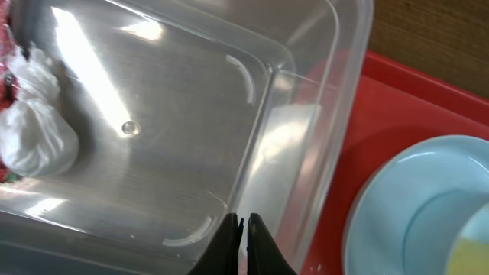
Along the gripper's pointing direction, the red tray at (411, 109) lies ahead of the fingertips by 0.129 m.
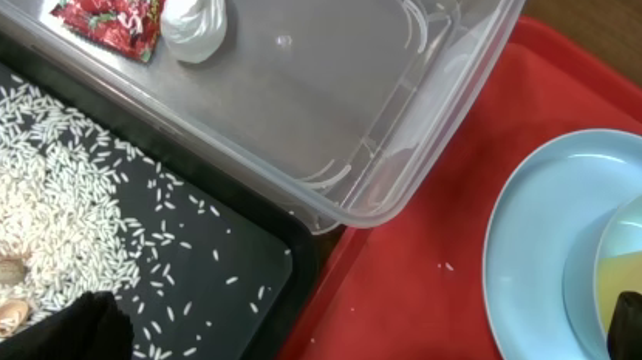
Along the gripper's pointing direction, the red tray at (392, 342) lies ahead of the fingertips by 0.133 m.
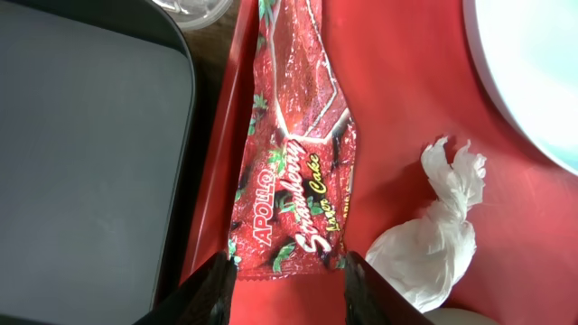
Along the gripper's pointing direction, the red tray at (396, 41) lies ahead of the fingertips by 0.062 m.
